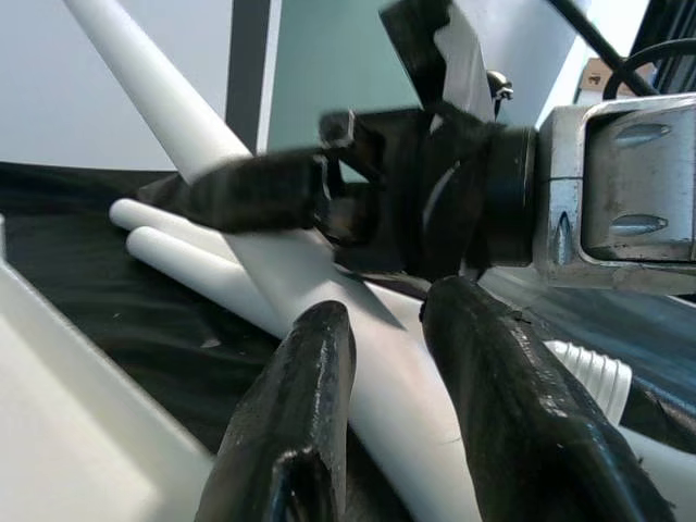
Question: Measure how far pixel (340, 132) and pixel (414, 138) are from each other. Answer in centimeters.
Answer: 2.3 centimetres

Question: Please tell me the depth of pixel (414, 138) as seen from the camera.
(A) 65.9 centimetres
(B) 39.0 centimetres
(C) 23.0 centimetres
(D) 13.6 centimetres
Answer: (D) 13.6 centimetres

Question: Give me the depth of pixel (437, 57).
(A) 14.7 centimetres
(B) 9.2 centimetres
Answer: (A) 14.7 centimetres

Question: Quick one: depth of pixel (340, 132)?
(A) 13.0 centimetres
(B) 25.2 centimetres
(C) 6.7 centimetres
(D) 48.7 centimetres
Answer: (A) 13.0 centimetres

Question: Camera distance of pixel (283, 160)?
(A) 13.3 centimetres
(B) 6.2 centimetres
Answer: (A) 13.3 centimetres

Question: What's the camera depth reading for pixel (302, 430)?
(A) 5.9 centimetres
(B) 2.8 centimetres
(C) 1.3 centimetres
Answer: (A) 5.9 centimetres

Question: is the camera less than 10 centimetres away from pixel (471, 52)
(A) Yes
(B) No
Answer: (B) No

